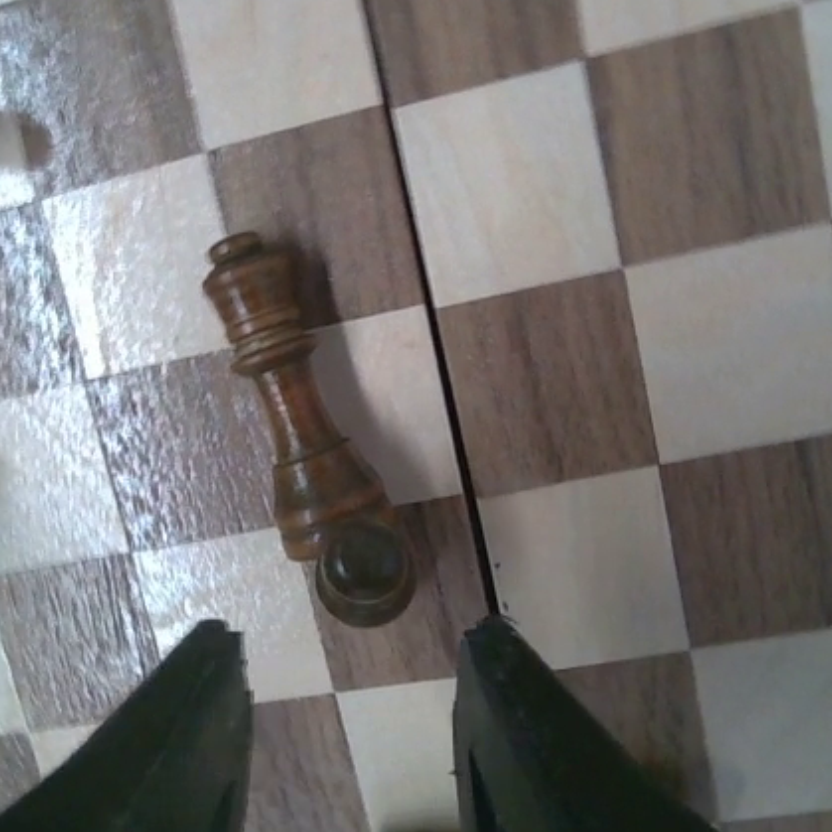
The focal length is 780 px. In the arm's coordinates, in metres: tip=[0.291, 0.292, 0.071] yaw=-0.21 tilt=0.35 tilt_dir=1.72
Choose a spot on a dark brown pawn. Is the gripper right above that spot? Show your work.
Dark brown pawn: at (334, 513)
Where the gripper would land: (364, 612)
Error right in the image ≈ -0.005 m
Error up in the image ≈ 0.013 m
Image right, in the arm's axes = (cos(yaw), sin(yaw)) = (cos(-0.21), sin(-0.21)) = (0.978, -0.208)
Image up, in the arm's axes = (-sin(yaw), cos(yaw)) = (0.208, 0.978)
Move = error right × image right + error up × image up = -0.005 × (0.978, -0.208) + 0.013 × (0.208, 0.978) = (-0.002, 0.014) m
Goal = tip + move = (0.291, 0.292) + (-0.002, 0.014) = (0.289, 0.306) m
Distance to move = √((-0.002)² + 0.014²) = 0.014 m
Lined up (within 0.02 m)? 0.014 < 0.02, so yes
